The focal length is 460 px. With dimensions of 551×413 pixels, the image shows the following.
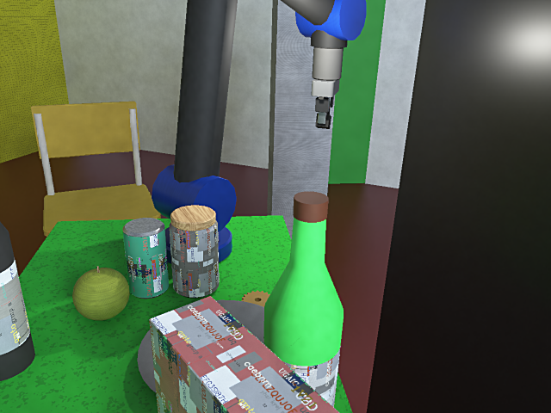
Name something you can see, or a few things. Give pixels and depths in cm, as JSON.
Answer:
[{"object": "jar", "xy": [195, 250], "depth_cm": 73.3}, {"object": "bottle", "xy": [306, 303], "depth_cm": 40.9}, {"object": "can", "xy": [145, 257], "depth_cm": 73.5}]

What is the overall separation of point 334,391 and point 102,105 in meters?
1.849

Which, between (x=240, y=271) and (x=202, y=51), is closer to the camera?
(x=202, y=51)

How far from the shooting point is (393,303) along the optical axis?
1.171m

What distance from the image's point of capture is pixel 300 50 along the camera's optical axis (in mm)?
1798

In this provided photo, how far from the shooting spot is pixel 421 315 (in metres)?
1.016

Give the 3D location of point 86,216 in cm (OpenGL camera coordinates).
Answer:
(-75.8, -4.0, -185.5)

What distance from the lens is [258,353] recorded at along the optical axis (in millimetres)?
340

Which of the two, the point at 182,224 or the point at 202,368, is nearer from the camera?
the point at 202,368

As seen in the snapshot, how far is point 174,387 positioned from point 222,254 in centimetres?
52.3

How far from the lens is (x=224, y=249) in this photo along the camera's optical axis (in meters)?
0.882

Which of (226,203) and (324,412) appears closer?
(324,412)

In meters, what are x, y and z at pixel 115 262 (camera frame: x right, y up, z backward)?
(-0.301, -0.106, -0.873)

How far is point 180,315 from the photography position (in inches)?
14.89

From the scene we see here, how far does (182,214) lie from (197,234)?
1.80 inches

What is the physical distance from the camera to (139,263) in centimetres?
73.8

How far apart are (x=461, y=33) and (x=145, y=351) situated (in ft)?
2.438

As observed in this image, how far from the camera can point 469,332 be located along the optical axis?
82.4cm
